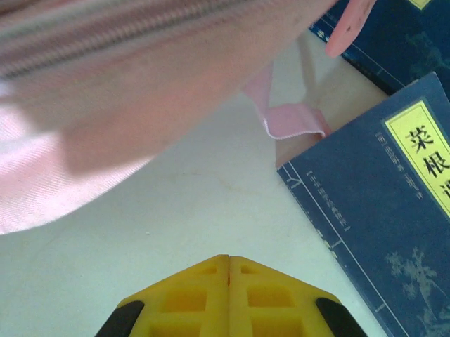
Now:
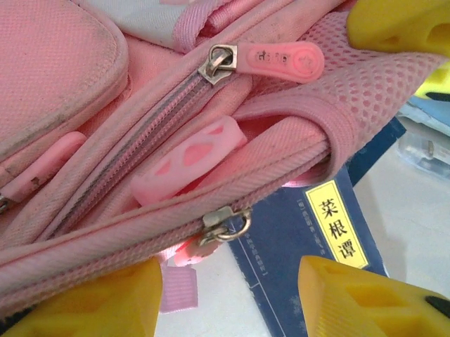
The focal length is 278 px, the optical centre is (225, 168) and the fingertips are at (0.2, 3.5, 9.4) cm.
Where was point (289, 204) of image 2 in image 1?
[365, 141]
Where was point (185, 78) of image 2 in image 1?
out of view
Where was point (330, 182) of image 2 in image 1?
[418, 105]
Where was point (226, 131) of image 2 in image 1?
out of view
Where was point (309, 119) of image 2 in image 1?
out of view
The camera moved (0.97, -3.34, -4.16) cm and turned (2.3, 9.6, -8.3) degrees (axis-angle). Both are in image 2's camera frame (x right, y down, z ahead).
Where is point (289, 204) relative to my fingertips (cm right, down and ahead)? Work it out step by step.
Match in image 1: (365, 141)
Lens distortion: small
With the camera's turn undone = (365, 141) rotated by (-2.3, -9.6, 8.3) degrees = (312, 169)
Disparity in y = 169 − 204 = -35 px
Pixels from centre = 169 − 168 = 1 px
Depth = (focal length × move down − pixels from centre × move ahead) / disparity = (278 × (-3.34) − 1 × (-4.16)) / (-35) = (-928.52 − (-4.16)) / (-35) = -924.36 / (-35) = 26.4 cm
Right of the camera = (x − centre x) × depth / focal length = (289 − 225) × 26.4 / 278 = 6.1 cm
Down from the camera = (y − centre y) × depth / focal length = (204 − 168) × 26.4 / 278 = 3.4 cm
Offset = (right, down, depth) − fingertips = (6.1, 3.4, 26.4) − (0.2, 3.5, 9.4) = (5.9, -0.1, 17.0) cm
Between the fingers? no
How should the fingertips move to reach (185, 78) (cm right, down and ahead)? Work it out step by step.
Match in image 1: out of view, so can't triangulate
Depth by eye ≈ 8.4 cm
Right of the camera = (x − centre x) × depth / focal length = (185 − 225) × 8.4 / 278 = -1.2 cm
Down from the camera = (y − centre y) × depth / focal length = (78 − 168) × 8.4 / 278 = -2.7 cm
Offset = (right, down, depth) − fingertips = (-1.2, -2.7, 8.4) − (0.2, 3.5, 9.4) = (-1.4, -6.2, -1.0) cm
Between the fingers? no
